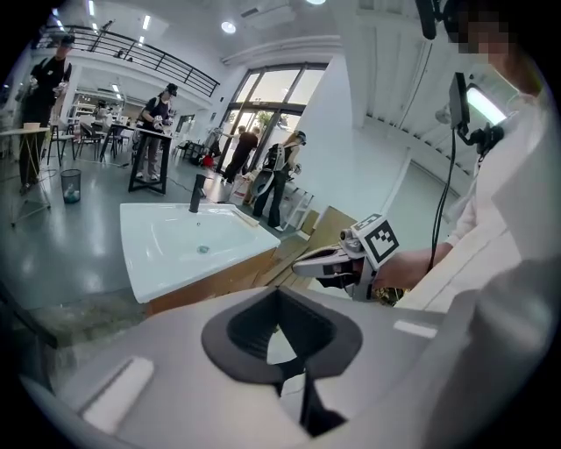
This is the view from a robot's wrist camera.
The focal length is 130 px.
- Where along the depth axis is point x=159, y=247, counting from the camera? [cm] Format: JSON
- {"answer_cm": 29.7}
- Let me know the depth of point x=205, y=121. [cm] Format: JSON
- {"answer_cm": 369.7}
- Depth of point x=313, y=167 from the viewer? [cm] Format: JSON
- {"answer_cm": 241.6}
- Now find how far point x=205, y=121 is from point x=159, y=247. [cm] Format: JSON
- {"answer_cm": 556.9}
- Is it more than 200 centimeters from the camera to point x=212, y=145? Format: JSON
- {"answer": true}
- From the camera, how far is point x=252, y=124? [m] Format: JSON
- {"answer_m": 3.465}
